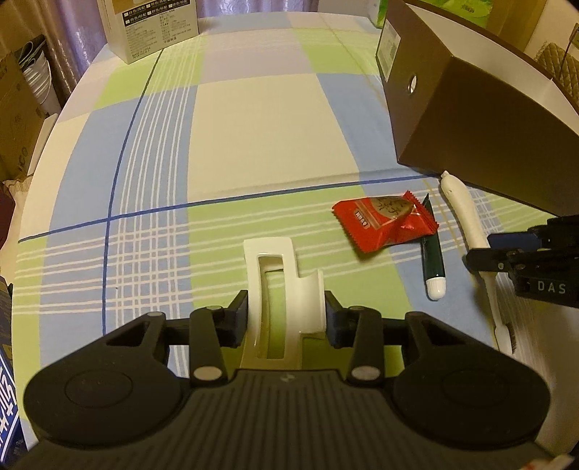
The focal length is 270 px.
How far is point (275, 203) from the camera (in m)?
0.204
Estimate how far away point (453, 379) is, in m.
0.051
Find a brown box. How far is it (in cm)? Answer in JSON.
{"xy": [473, 108], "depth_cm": 15.6}
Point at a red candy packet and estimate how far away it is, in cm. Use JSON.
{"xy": [376, 222], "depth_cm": 18.0}
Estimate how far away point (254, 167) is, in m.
0.218
